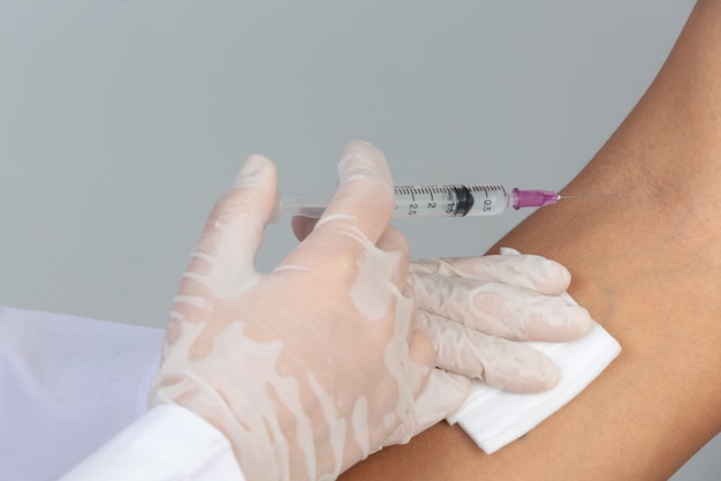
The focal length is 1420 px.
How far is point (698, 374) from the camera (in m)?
0.469
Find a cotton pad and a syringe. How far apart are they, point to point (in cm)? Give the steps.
Cotton pad: at (532, 410), depth ≈ 45.5 cm
Syringe: at (440, 201), depth ≈ 49.3 cm
Difference in the image plane ≈ 7.3 cm
Depth difference = 49.3 − 45.5 = 3.8 cm
Distance = √(difference in the image plane² + depth difference²) = √(7.3² + 3.8²) = 8.2 cm
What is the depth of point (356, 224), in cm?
42.8
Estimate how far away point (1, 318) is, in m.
0.487
